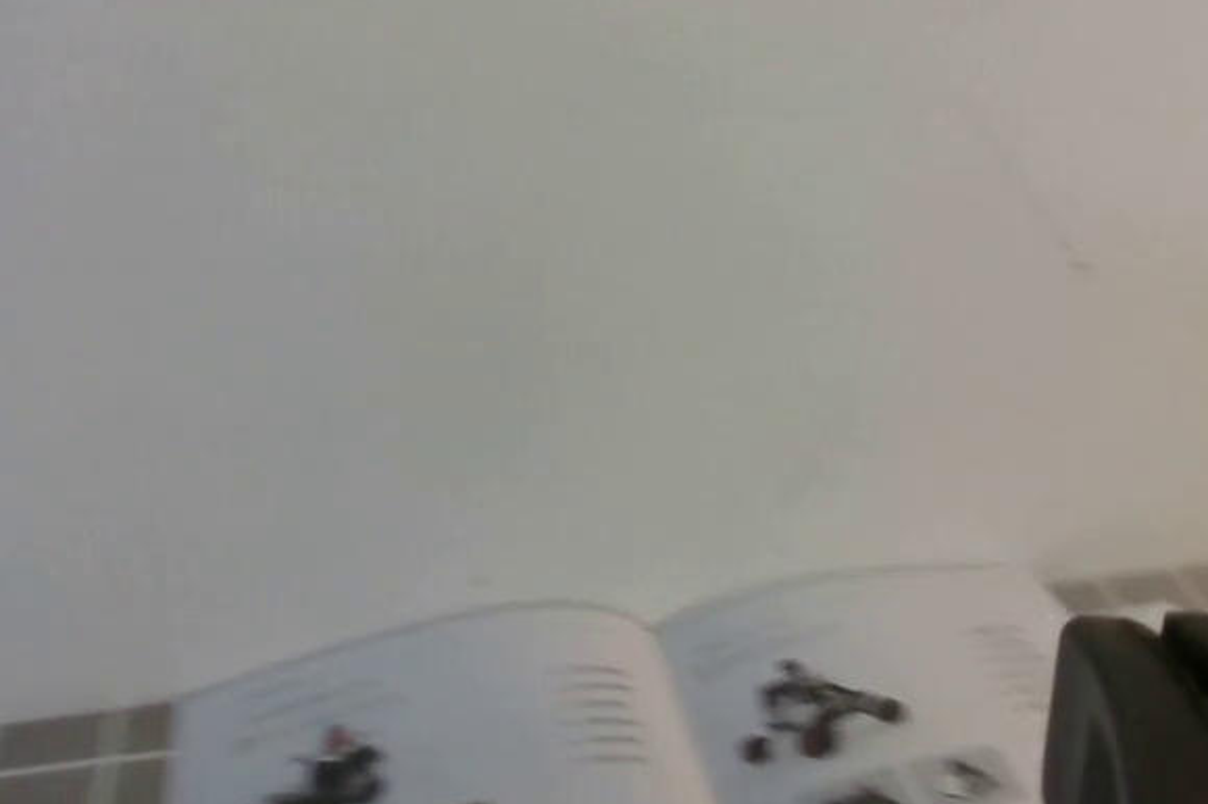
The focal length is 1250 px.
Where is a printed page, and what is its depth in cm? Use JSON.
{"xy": [502, 740], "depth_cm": 52.4}
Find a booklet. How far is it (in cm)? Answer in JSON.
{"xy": [844, 723], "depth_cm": 55.5}
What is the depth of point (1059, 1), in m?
0.475
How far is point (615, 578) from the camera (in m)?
0.587
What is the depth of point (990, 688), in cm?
59.0
